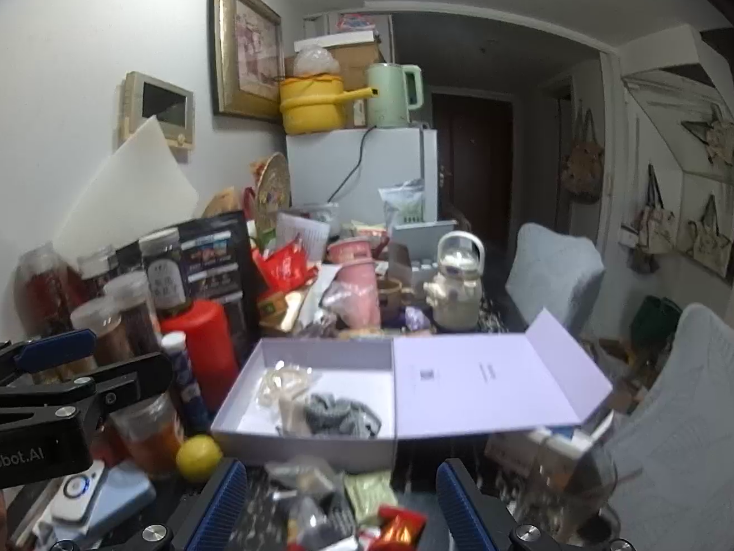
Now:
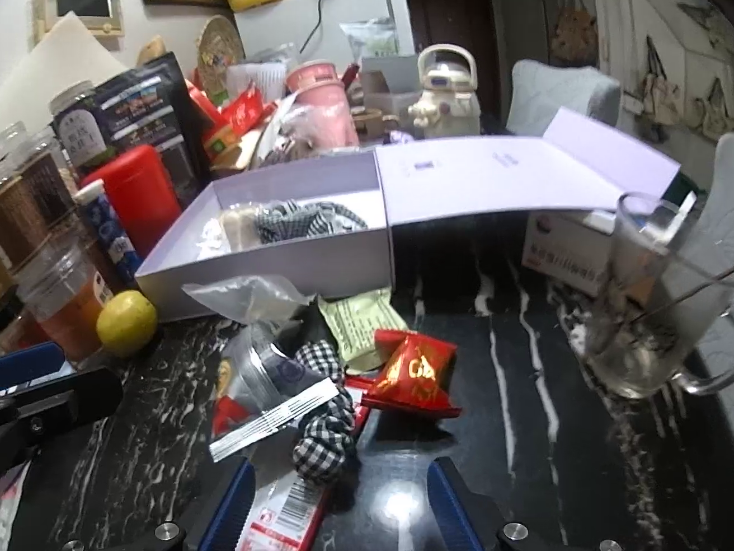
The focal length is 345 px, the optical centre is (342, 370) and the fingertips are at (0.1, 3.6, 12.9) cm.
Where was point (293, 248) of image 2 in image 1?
[332, 443]
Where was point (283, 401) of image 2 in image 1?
[326, 547]
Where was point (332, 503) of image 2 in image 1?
out of view
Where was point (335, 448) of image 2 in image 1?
out of view
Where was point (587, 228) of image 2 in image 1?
[527, 440]
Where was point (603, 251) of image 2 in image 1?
[534, 454]
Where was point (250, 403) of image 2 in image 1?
[308, 547]
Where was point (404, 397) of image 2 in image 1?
out of view
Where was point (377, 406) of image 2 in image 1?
out of view
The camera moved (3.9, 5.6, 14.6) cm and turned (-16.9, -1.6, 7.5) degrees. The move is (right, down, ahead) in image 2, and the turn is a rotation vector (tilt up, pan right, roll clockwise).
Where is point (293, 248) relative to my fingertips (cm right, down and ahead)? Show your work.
Match in image 1: (332, 443)
Lens distortion: too large to triangulate
Estimated depth ~ 24.0 cm
Right of the camera ~ -3.5 cm
Down from the camera ~ -8.9 cm
From the fingertips = (right, down, depth) - fingertips = (-3.5, -8.9, 24.0) - (0.1, 3.6, 12.9) = (-3.6, -12.5, 11.1) cm
Between the fingers? no
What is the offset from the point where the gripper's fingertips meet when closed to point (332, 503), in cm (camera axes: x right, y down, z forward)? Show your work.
Match in image 1: out of view, so can't triangulate
Estimated depth ~ 17.2 cm
Right of the camera ~ -0.5 cm
Down from the camera ~ 7.0 cm
From the fingertips = (right, down, depth) - fingertips = (-0.5, 7.0, 17.2) - (0.1, 3.6, 12.9) = (-0.6, 3.4, 4.3) cm
Between the fingers? no
